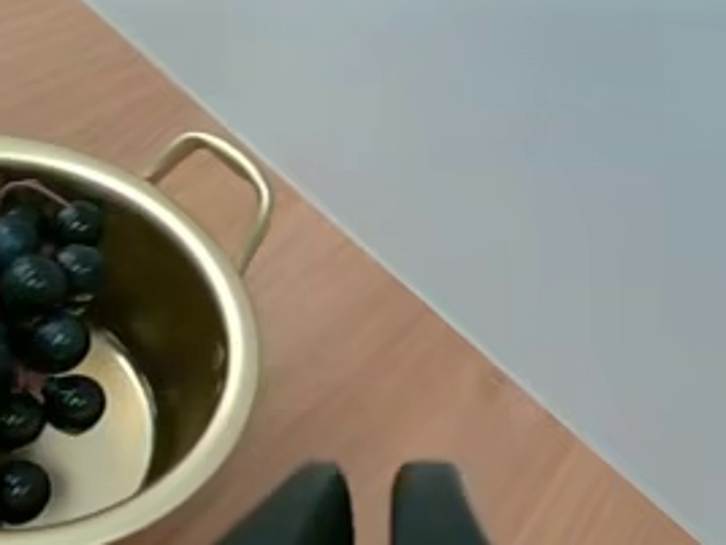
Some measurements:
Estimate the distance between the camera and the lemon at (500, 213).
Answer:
Not found.
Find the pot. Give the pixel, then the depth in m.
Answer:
(207, 337), 0.39 metres
